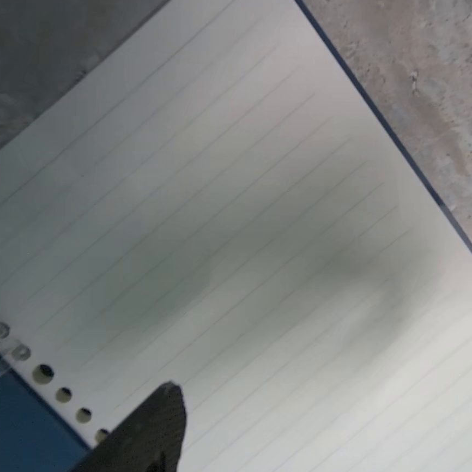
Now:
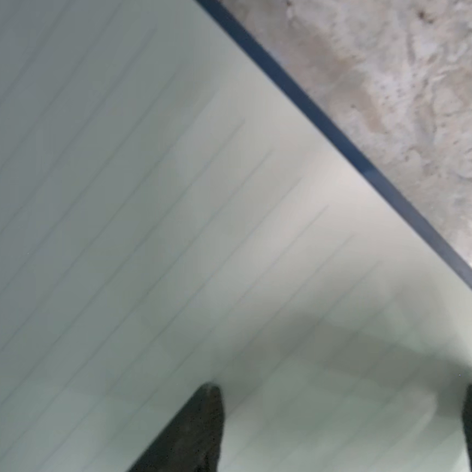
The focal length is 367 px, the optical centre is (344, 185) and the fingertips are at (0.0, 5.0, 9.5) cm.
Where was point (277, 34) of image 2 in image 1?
[403, 99]
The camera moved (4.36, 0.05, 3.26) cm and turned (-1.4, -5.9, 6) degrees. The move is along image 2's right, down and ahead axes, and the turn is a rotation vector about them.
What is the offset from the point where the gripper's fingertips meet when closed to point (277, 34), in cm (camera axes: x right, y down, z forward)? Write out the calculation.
Match in image 1: (403, 99)
Lens distortion: small
With the camera's turn undone = (403, 99) rotated by (1.4, 5.9, -6) degrees = (433, 80)
Parallax in x = 433 − 277 = 156 px
Pixels from centre = 433 − 344 = 89 px
Depth = (focal length × move right − pixels from centre × move ahead) ÷ parallax = (367 × 4.36 − 89 × 3.26) ÷ 156 = (1600.12 − 290.14) ÷ 156 = 1309.98 ÷ 156 = 8.4 cm
Right of the camera ≈ -1.5 cm
Down from the camera ≈ -3.3 cm
From the fingertips = (right, down, depth) − fingertips = (-1.5, -3.3, 8.4) − (0.0, 5.0, 9.5) = (-1.5, -8.3, -1.1) cm
Is that point where the fingertips would close? no
